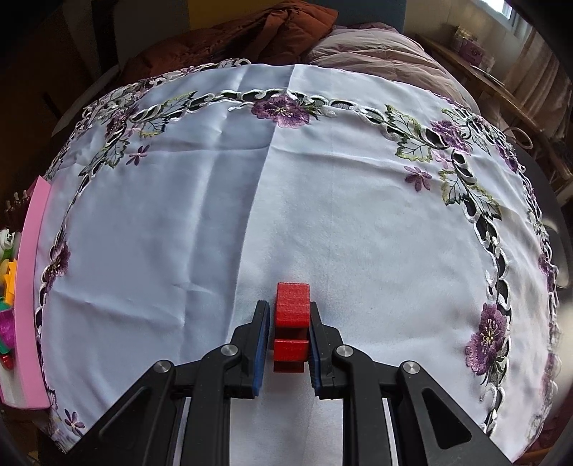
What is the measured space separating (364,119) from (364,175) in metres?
0.081

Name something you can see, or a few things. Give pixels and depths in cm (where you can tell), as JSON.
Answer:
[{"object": "pillow", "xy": [375, 57]}, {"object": "white embroidered cloth", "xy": [322, 180], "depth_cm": 15.6}, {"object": "wooden side table", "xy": [518, 106]}, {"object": "red block", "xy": [291, 305], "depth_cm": 10.0}]

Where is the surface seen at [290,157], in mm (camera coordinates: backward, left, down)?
(-163, -4, -74)

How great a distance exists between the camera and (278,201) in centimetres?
14.8

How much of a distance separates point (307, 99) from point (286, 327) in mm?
222

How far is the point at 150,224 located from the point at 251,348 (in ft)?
0.399

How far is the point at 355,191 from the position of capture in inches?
6.03

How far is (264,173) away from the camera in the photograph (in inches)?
6.19

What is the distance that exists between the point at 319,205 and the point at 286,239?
1.37 inches

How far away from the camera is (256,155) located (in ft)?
0.538

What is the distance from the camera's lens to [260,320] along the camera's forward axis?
3.88 inches

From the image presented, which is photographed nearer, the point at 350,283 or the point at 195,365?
the point at 195,365

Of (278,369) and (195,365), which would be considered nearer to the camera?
(195,365)

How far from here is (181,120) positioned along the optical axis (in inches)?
7.25

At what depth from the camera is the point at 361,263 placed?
0.439ft

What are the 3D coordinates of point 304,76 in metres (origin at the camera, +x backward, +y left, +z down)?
(-0.215, -0.024, -0.223)

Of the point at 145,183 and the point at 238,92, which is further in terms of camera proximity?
the point at 238,92

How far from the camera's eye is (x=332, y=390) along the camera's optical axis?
0.213ft
